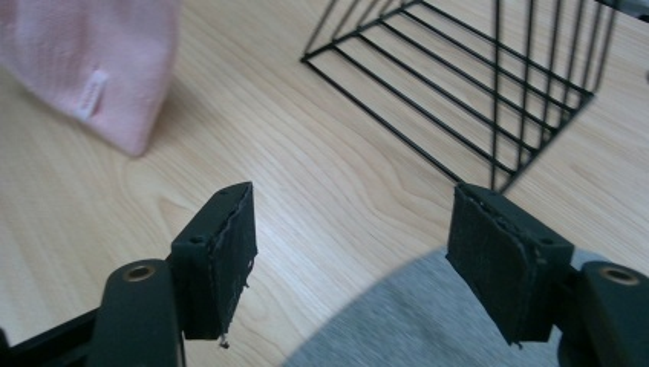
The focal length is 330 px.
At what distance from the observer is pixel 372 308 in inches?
6.89

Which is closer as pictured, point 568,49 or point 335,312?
point 335,312

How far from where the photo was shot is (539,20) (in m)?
0.338

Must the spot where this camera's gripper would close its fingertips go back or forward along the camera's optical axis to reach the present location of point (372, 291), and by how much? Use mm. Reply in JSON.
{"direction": "forward", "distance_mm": 66}

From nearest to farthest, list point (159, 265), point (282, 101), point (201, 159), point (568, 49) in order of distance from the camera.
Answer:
point (159, 265), point (201, 159), point (282, 101), point (568, 49)

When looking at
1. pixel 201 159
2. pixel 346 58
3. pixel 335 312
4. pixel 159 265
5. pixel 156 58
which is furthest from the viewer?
pixel 346 58

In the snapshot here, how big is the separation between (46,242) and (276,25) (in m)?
0.251

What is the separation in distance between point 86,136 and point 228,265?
0.224 metres

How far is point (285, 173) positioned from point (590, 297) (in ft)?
0.607

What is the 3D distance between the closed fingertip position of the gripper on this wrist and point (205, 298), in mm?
58

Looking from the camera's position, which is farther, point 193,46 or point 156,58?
point 193,46

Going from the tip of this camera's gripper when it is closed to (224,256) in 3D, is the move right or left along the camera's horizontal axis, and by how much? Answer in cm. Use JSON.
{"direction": "left", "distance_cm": 3.1}

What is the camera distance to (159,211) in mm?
207

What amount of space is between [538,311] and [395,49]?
0.911ft

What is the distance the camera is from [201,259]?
0.066 metres

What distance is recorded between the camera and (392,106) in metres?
0.264

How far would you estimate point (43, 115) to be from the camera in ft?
0.806

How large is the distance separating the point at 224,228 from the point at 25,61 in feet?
0.819

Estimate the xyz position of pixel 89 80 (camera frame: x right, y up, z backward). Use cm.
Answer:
(-15.9, 7.0, -22.4)

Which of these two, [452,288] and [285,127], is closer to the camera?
[452,288]

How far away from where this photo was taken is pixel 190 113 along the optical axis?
0.251 m

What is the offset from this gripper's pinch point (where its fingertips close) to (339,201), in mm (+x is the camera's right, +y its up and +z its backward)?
(1, -5, -103)

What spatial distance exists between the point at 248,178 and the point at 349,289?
3.84 inches

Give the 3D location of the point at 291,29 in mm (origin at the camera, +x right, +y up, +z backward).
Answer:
(-30, 145, -312)

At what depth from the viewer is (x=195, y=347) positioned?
167 millimetres

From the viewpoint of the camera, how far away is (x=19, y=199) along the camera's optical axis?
0.208 m

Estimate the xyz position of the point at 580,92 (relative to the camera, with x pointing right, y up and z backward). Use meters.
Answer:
(0.218, 0.077, -0.280)
